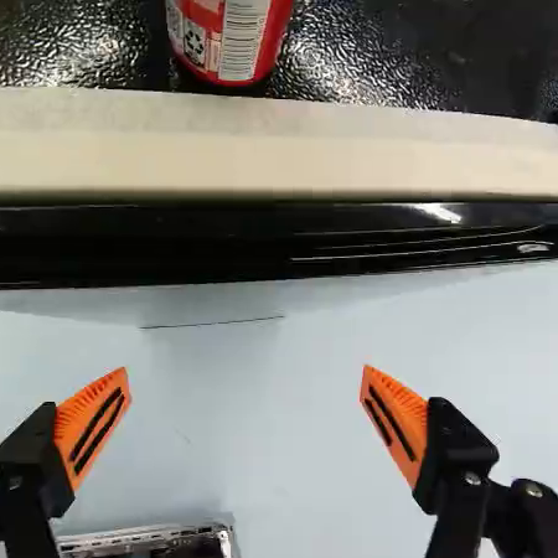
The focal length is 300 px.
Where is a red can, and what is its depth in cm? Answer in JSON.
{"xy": [230, 37], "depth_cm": 12.6}
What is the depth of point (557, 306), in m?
1.192
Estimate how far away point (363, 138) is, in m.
0.159
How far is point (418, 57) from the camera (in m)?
0.174
